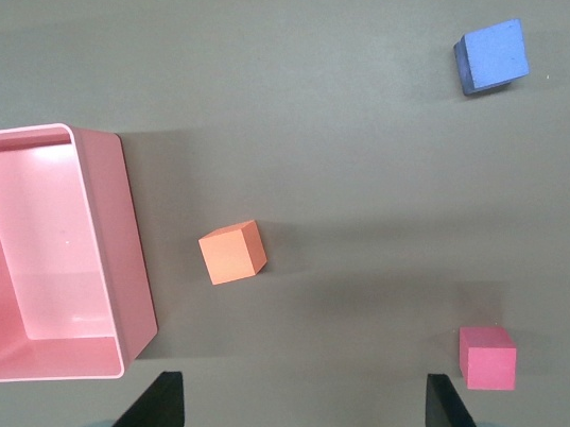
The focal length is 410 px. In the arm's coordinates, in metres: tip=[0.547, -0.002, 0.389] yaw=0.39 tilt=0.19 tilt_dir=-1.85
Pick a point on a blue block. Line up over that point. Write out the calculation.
Blue block: pixel (490, 53)
Where the gripper would land: (360, 203)
Gap right in the picture ≈ 0.143 m
Gap up in the picture ≈ 0.175 m
Picture right, in the arm's axes = (cos(yaw), sin(yaw)) = (cos(0.39), sin(0.39)) = (0.925, 0.380)
Picture up, in the arm's axes = (-sin(yaw), cos(yaw)) = (-0.380, 0.925)
Move = gap right × picture right + gap up × picture up = 0.143 × (0.925, 0.380) + 0.175 × (-0.380, 0.925) = (0.066, 0.216) m
Goal = tip + move = (0.547, -0.002) + (0.066, 0.216) = (0.613, 0.214) m
Distance to move = √(0.066² + 0.216²) = 0.226 m
Lined up already (within 0.02 m)? 0.226 ≥ 0.02, so no
